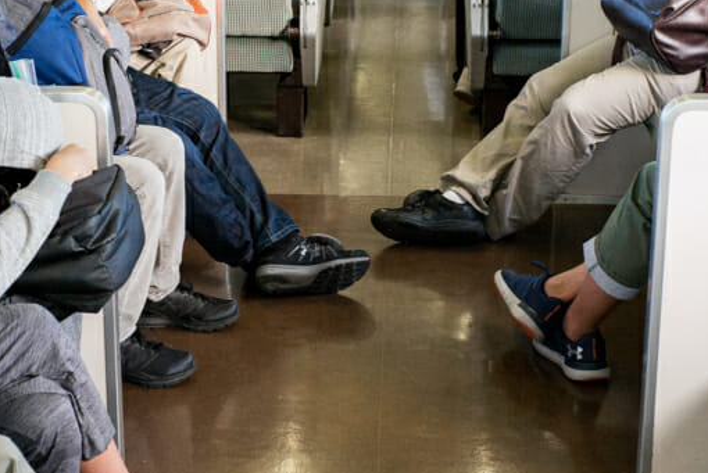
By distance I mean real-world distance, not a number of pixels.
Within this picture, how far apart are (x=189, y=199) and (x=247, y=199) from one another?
164mm

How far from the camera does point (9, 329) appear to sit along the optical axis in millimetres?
2243

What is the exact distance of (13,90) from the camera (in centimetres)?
247

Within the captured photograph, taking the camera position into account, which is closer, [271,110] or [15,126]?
[15,126]

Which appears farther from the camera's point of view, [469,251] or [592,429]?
[469,251]

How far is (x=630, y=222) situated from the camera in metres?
3.11

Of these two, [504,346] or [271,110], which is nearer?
[504,346]

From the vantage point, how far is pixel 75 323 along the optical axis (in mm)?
2648

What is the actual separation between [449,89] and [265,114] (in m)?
0.77

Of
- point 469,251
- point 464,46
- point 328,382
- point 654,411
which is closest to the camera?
point 654,411

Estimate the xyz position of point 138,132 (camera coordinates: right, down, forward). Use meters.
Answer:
(-0.52, -0.25, 3.49)

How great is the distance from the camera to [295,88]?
16.6 ft

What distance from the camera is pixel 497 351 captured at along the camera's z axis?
3.55 metres

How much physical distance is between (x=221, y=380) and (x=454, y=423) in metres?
0.56

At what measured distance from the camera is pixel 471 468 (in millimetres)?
3022

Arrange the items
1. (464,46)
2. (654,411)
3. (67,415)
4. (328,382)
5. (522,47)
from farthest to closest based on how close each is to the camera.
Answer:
(464,46), (522,47), (328,382), (654,411), (67,415)

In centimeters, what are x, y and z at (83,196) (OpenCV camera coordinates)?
(-46, -7, 248)

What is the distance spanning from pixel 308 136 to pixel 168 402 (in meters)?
2.01

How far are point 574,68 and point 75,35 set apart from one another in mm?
1742

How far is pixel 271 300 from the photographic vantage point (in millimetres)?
3815

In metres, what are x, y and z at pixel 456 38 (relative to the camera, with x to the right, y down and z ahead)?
(0.43, -0.84, 6.16)

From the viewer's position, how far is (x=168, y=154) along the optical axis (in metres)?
3.48

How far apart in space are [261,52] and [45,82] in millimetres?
2148
